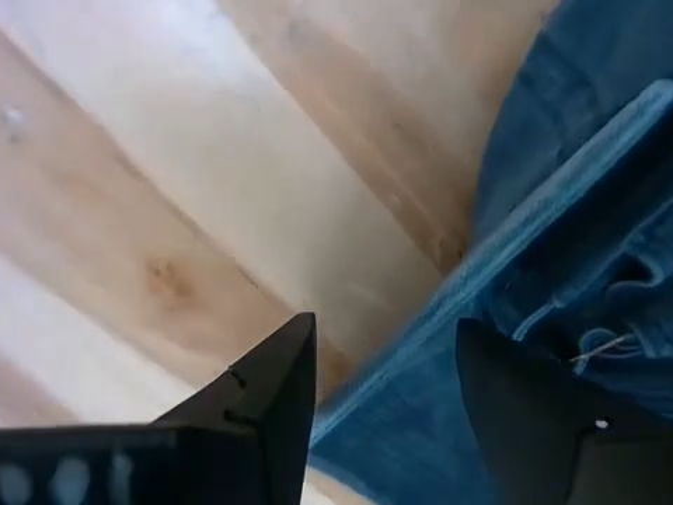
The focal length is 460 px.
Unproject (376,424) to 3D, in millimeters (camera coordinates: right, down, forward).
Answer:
(14, 60, 158)

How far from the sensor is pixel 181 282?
13.6cm

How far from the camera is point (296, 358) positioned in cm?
8.0

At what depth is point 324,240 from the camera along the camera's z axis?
0.474 feet

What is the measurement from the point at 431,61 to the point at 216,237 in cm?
8.5

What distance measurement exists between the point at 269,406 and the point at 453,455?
12.8 centimetres

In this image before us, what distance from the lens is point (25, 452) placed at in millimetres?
36

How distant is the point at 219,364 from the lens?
0.14 m

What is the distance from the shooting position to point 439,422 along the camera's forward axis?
160 millimetres

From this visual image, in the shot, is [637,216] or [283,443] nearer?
[283,443]

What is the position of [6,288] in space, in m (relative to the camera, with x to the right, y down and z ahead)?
(-0.089, 0.010, 0.124)

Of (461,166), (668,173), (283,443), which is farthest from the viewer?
(461,166)

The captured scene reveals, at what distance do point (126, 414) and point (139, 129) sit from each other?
86mm

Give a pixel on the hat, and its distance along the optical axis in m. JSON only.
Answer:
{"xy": [628, 211], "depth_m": 0.117}

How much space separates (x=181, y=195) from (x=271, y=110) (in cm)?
3.5

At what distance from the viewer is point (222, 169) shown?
13.1 centimetres

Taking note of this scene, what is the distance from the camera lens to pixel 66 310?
13.0 cm

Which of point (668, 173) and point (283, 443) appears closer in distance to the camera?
point (283, 443)
